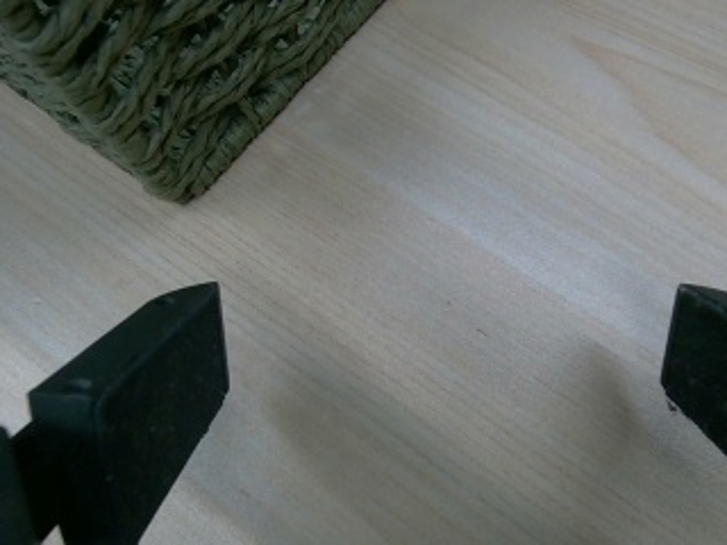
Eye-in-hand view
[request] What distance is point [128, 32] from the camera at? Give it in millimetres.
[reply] It's about 89 mm away.
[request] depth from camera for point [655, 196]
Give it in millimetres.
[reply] About 118 mm from the camera.
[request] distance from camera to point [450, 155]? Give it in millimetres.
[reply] 128 mm or so.
